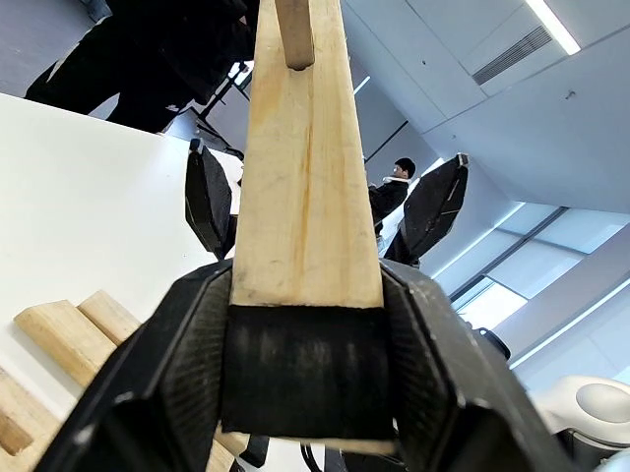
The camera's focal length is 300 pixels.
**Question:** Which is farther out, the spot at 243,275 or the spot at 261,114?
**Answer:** spot at 261,114

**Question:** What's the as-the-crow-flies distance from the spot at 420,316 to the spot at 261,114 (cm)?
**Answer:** 8.7

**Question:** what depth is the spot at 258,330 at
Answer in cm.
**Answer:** 7.7

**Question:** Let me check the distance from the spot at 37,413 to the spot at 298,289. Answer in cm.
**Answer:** 22.6

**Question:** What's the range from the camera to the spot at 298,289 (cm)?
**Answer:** 8.0

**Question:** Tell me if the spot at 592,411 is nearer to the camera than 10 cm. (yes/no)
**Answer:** No

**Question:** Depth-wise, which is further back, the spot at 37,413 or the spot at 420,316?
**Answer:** spot at 37,413

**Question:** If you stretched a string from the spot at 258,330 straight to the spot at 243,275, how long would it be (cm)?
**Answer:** 1.6

